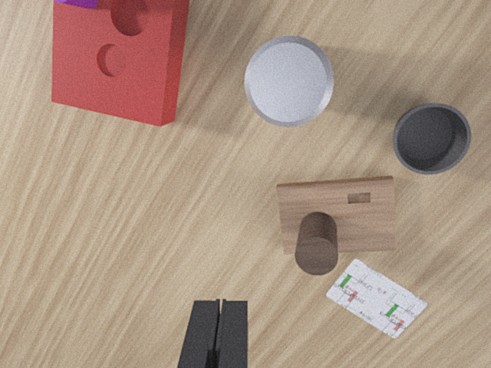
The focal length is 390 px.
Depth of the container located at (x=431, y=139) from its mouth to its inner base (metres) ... 0.03 m
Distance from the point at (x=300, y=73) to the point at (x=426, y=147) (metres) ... 0.18 m
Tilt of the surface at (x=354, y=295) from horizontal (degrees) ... 0 deg
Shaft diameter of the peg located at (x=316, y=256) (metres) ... 0.04 m
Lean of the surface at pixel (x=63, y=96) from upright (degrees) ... 90 deg
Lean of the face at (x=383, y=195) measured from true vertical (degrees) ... 90 deg
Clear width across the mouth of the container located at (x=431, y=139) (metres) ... 0.05 m
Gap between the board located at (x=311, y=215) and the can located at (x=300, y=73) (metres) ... 0.07 m
